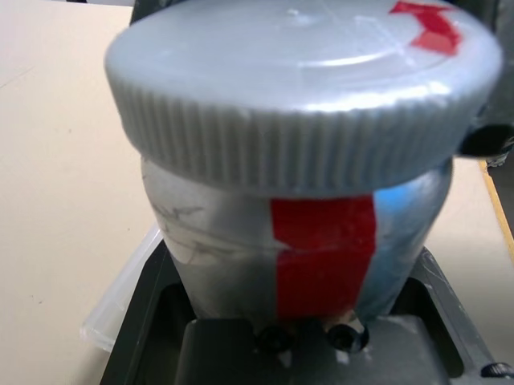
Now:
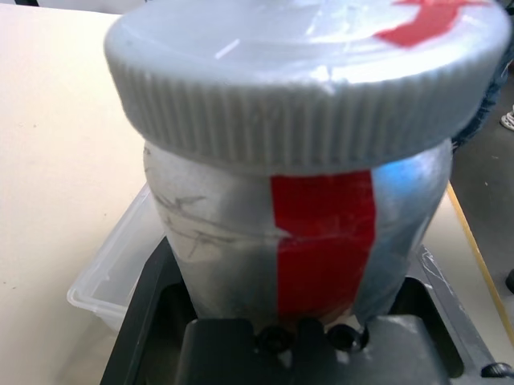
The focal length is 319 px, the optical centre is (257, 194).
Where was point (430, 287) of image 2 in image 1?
on the gripper
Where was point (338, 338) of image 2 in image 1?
on the gripper
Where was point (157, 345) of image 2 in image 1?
on the gripper
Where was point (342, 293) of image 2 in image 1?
on the gripper
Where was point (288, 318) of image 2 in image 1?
on the gripper
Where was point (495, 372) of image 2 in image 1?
on the gripper
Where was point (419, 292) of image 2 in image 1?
on the gripper
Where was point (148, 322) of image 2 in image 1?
on the gripper
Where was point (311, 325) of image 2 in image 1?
on the gripper
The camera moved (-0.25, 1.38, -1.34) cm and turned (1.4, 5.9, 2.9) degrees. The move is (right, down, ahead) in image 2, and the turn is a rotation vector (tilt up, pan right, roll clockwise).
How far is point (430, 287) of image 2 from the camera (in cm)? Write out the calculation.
Same point in image 1: it moves with the camera, so can't triangulate
Estimated depth: about 7.6 cm
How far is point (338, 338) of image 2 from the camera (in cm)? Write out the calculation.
Same point in image 1: it moves with the camera, so can't triangulate
Estimated depth: about 6.1 cm
